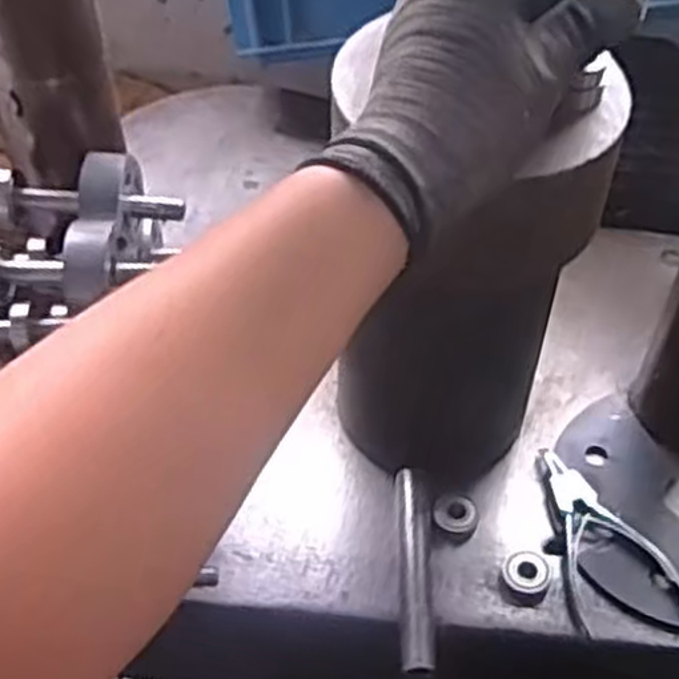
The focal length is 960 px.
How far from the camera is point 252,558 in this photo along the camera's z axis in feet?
1.98

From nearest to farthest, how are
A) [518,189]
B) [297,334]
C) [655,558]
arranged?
[297,334], [518,189], [655,558]

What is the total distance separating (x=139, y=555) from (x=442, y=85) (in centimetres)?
21.9

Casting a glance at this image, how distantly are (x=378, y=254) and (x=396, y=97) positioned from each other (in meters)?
0.07

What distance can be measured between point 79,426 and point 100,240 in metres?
0.22

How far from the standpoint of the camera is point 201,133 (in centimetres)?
87.4

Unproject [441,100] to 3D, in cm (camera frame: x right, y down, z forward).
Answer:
(4.0, -9.1, 39.0)

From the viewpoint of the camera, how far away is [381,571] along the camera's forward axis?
0.60m

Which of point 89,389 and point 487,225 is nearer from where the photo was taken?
point 89,389

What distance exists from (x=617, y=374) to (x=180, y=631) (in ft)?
1.59

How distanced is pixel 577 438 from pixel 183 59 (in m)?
0.79

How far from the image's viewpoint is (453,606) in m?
0.57

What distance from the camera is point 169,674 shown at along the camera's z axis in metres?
0.91

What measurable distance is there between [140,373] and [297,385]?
0.237ft

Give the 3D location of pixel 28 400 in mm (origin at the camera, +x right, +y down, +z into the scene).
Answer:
(-91, 19, 292)

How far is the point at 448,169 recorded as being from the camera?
1.273 feet

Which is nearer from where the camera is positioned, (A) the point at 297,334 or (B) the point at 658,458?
(A) the point at 297,334

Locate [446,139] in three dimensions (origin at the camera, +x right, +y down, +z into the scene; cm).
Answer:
(4.2, -7.6, 38.7)

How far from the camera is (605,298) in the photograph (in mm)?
775

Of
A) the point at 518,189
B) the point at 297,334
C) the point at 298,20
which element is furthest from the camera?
the point at 298,20

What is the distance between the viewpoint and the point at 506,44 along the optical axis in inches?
15.67

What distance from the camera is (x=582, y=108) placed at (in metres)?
0.49

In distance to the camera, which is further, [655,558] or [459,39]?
[655,558]
